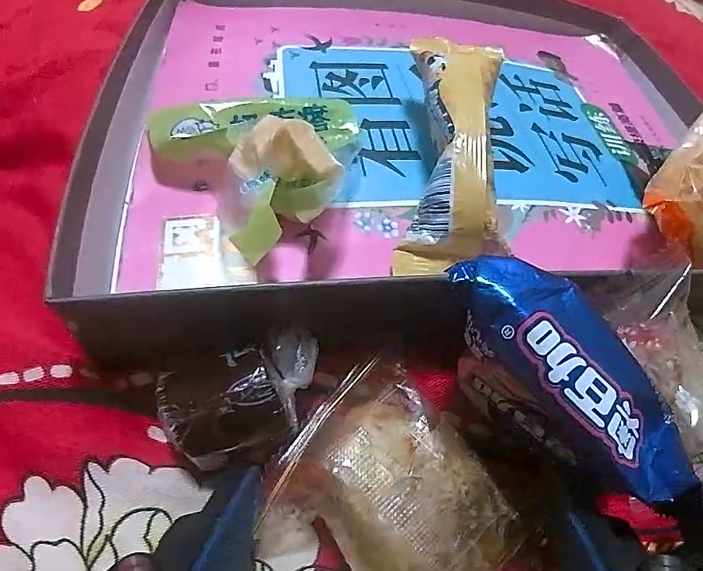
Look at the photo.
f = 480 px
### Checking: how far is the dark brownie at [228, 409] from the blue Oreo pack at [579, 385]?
~7.6 cm

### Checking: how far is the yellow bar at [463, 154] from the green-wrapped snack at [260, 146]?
~6.3 cm

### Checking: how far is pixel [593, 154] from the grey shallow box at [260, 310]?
~18.3 cm

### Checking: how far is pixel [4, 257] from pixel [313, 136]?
~11.5 cm

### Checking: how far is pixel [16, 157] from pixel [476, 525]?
~22.5 cm

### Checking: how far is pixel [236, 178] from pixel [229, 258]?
~2.5 cm

